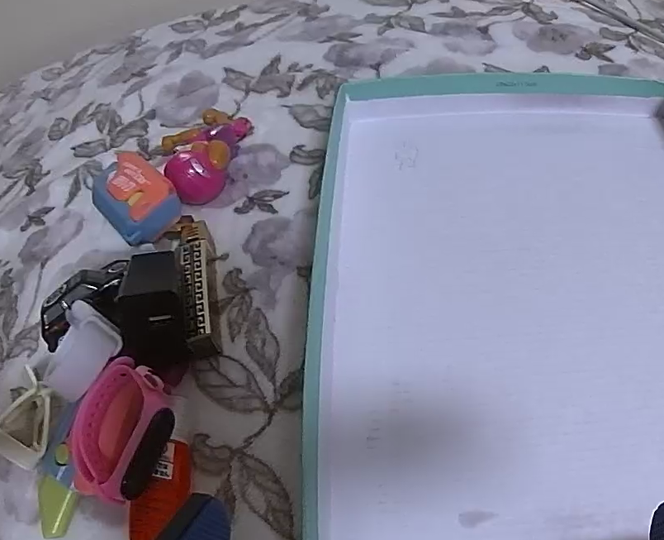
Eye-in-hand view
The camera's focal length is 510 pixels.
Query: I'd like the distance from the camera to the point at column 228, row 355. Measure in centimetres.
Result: around 25.7cm
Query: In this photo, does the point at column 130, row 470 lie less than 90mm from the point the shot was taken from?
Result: no
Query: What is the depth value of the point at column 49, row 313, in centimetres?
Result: around 26.7cm
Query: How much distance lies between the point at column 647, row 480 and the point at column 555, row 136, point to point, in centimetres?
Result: around 21.7cm
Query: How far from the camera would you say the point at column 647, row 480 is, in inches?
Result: around 6.8in
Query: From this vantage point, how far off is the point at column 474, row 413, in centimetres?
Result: around 20.9cm
